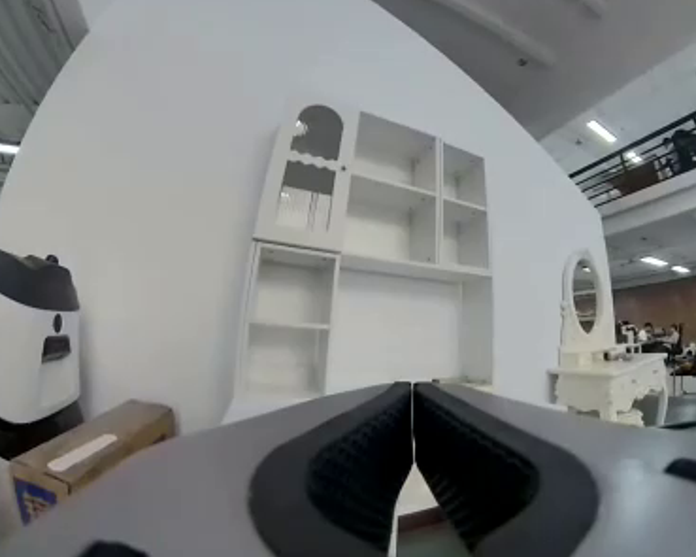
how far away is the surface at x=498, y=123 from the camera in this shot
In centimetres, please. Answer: About 167.9 cm.
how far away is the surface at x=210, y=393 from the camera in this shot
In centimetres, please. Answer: About 100.4 cm.
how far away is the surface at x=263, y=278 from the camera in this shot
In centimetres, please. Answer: About 114.9 cm.
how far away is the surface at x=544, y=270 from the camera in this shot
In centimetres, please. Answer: About 157.4 cm.
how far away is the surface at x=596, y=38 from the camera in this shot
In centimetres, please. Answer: About 262.0 cm.
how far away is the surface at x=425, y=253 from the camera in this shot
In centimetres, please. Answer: About 117.7 cm.
